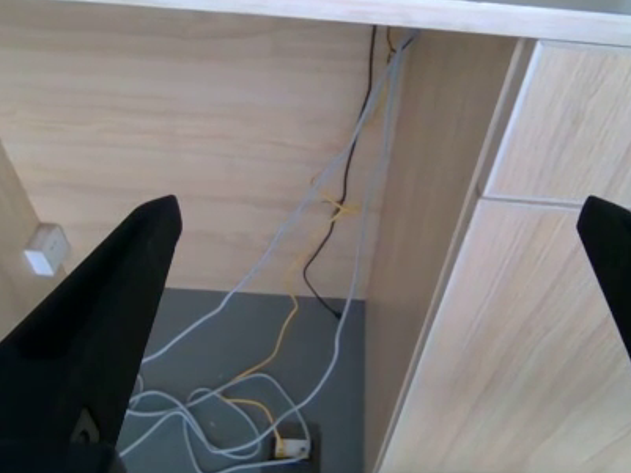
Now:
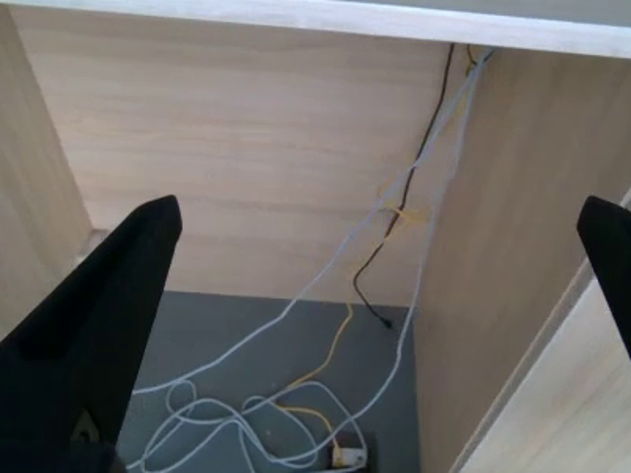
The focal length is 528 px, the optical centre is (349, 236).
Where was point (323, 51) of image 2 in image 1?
[248, 40]
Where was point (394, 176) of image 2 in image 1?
[332, 167]
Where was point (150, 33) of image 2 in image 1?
[74, 23]
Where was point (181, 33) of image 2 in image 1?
[105, 23]
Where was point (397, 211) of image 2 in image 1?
[335, 203]
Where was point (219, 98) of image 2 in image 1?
[150, 88]
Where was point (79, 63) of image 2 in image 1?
[7, 54]
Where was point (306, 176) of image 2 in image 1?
[244, 168]
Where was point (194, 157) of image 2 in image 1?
[132, 149]
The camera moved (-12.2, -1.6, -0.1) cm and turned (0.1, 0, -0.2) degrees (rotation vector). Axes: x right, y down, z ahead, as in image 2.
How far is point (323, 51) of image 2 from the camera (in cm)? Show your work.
Same point in image 1: (248, 40)
Lens distortion: small
Without the rotation = (248, 40) rotated by (-0.1, 0, 0.2) degrees = (249, 41)
Disparity in x = 249 - 323 = -74 px
Pixels from centre = 249 - 349 = -100 px
Depth = (focal length × move right - pixels from centre × move ahead) / disparity = (528 × (-12.2) - (-100) × (-0.1)) / (-74) = (-6441.6 - 10) / (-74) = -6451.6 / (-74) = 87.2 cm
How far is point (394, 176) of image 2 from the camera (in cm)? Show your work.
Same point in image 1: (332, 167)
Lens distortion: small
Without the rotation = (332, 167) rotated by (-0.1, 0, 0.2) degrees = (332, 168)
Disparity in x = 332 - 394 = -62 px
Pixels from centre = 332 - 349 = -17 px
Depth = (focal length × move right - pixels from centre × move ahead) / disparity = (528 × (-12.2) - (-17) × (-0.1)) / (-62) = (-6441.6 - 1.7) / (-62) = -6443.3 / (-62) = 103.9 cm
